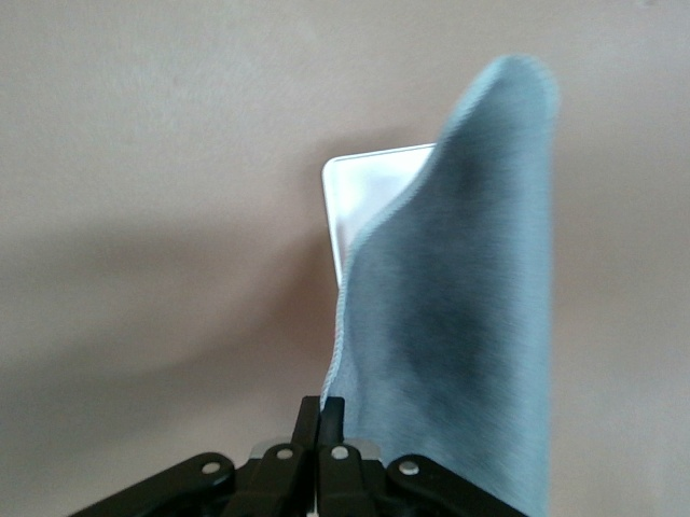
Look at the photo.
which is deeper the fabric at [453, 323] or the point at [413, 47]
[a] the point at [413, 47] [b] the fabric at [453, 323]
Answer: a
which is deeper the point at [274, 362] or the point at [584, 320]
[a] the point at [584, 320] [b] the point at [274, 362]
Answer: a
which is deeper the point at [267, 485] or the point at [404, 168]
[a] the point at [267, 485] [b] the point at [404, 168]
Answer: b
